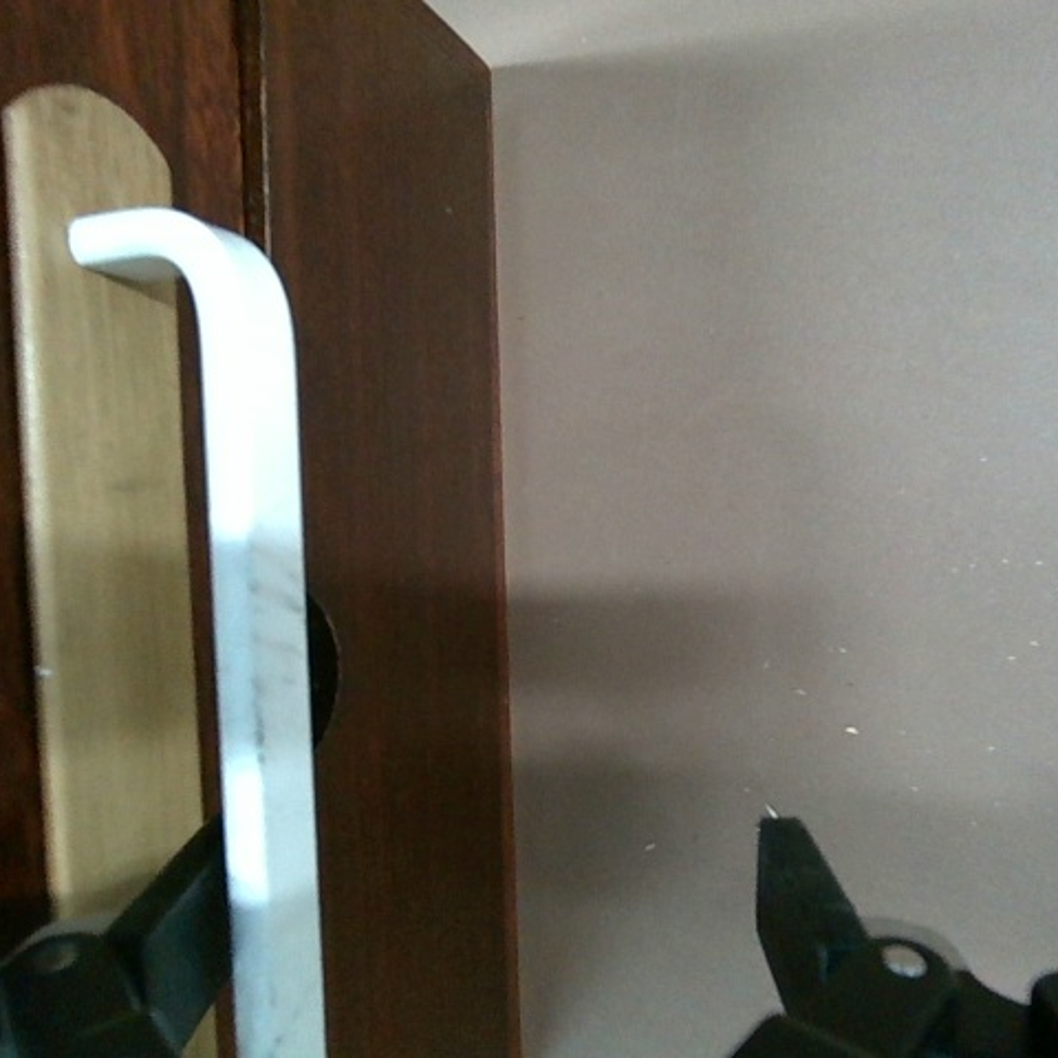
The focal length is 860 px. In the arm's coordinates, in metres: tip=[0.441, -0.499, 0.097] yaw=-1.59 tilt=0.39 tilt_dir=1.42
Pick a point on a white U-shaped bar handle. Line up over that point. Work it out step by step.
White U-shaped bar handle: at (128, 243)
Spot straight below the gripper: (659, 724)
Error right in the image ≈ -0.034 m
Error up in the image ≈ 0.108 m
Image right, in the arm's axes = (cos(yaw), sin(yaw)) = (cos(-1.59), sin(-1.59)) = (-0.019, -1.000)
Image up, in the arm's axes = (-sin(yaw), cos(yaw)) = (1.000, -0.019)
Move = error right × image right + error up × image up = -0.034 × (-0.019, -1.000) + 0.108 × (1.000, -0.019) = (0.109, 0.032) m
New position = tip + move = (0.441, -0.499) + (0.109, 0.032) = (0.550, -0.467) m
Length of the move = √(0.109² + 0.032²) = 0.114 m
Lined up to begin with (within 0.02 m)? 0.114 ≥ 0.02, so no
